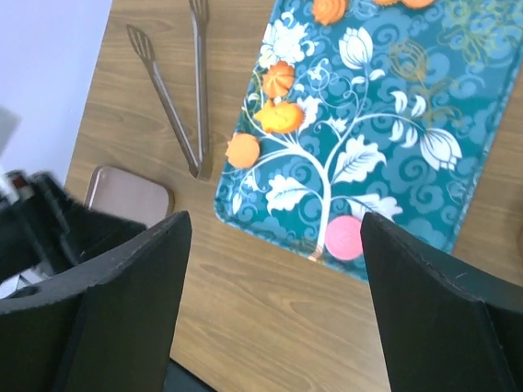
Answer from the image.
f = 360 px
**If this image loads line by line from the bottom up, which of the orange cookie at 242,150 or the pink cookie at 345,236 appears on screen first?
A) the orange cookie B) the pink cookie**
B)

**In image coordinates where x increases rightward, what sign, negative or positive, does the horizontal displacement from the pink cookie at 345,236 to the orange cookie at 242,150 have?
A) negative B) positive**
A)

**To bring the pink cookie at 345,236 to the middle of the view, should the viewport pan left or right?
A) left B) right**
B)

